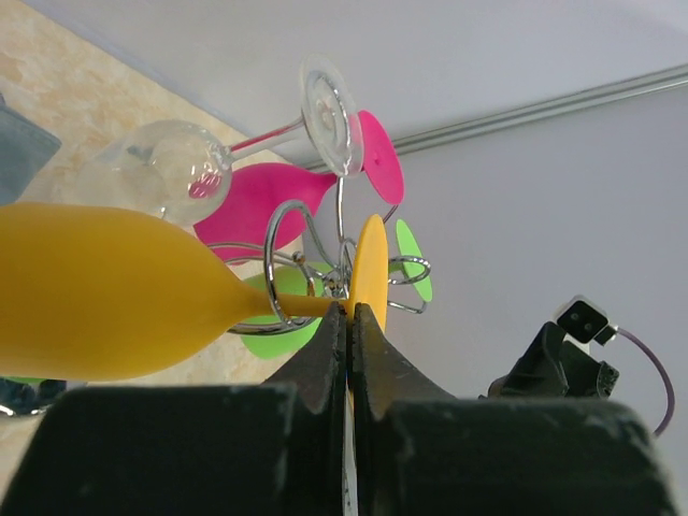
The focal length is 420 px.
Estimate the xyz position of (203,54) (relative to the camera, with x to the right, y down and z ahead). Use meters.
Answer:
(-0.203, -0.285, 0.580)

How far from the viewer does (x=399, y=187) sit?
33.2 cm

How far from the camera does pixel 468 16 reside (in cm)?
59.0

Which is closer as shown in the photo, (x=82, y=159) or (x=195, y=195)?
(x=195, y=195)

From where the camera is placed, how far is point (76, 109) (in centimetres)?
46.7

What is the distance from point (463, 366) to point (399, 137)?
53.3 cm

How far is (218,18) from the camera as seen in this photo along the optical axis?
0.519m

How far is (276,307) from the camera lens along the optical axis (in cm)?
15.0

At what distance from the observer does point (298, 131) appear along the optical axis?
8.95 inches

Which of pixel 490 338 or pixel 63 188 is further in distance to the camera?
pixel 490 338

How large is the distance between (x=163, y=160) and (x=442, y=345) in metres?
0.794

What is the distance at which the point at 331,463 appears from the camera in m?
0.057

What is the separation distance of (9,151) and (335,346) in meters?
0.394

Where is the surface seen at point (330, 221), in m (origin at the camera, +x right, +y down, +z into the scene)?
(-0.046, -0.090, 1.034)

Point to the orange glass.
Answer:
[98,306]

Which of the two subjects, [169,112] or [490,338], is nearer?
[169,112]

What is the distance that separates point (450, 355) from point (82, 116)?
0.786 m

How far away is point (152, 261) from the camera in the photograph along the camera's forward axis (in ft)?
0.433
